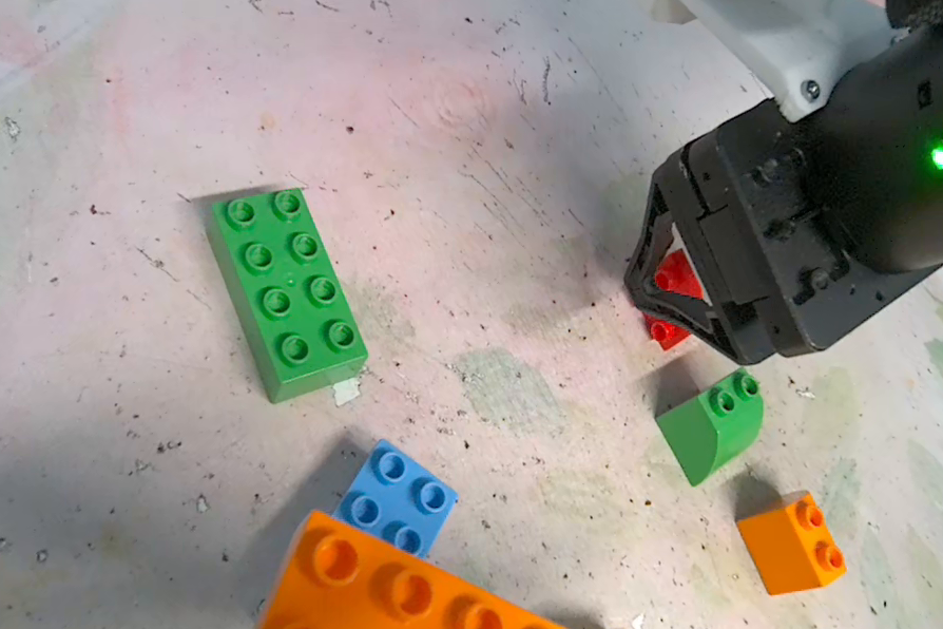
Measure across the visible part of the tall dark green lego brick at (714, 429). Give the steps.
Real size ≈ 4.1 cm
Edges: (673, 453), (763, 402)
Size in the image = sqrt((763 - 673)^2 + (453 - 402)^2) = 103 px
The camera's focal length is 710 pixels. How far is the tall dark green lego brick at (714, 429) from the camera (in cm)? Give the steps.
Distance from the camera = focal length * real size / size in the image = 710 * 4.1 / 103 = 28.3 cm
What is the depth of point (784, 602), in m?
0.299
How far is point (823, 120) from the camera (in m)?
0.192
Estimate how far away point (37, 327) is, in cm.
21.8
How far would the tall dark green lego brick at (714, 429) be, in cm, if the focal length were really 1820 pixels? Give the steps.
Distance from the camera = focal length * real size / size in the image = 1820 * 4.1 / 103 = 72.4 cm
